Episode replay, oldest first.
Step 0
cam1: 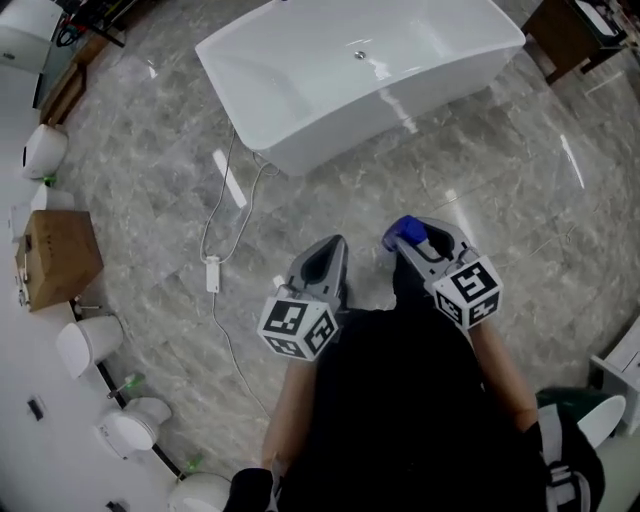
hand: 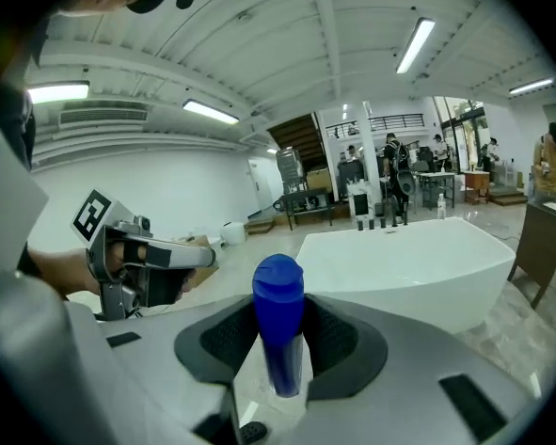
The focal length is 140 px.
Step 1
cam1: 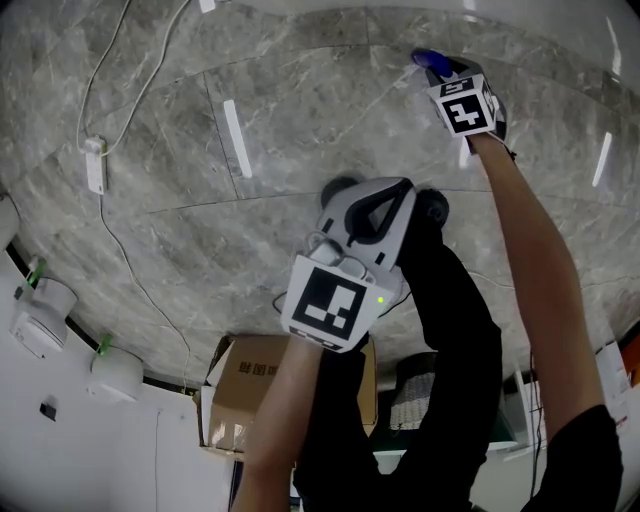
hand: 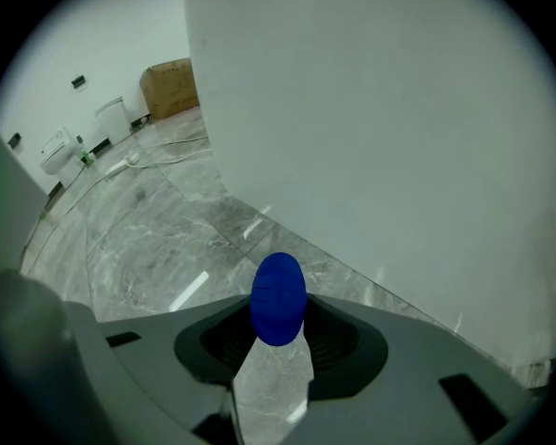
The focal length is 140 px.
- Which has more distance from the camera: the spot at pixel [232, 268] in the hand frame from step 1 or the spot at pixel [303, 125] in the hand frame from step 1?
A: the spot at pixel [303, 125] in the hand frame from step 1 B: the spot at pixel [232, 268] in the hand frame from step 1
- B
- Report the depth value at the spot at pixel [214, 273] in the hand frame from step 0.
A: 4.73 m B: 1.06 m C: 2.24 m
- C
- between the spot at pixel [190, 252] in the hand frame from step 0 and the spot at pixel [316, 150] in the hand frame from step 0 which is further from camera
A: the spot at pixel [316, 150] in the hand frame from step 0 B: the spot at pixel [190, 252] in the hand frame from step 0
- A
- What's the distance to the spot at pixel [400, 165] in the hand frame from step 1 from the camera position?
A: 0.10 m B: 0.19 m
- A
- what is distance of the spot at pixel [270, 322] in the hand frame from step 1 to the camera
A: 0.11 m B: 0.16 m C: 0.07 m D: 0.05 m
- C
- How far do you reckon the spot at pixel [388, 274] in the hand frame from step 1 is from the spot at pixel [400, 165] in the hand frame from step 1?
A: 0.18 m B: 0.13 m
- A
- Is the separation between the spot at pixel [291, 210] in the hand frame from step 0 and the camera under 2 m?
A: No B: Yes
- A
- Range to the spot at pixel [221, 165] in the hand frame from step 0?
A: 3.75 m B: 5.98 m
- A
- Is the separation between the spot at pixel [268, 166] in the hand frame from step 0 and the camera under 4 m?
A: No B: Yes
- A
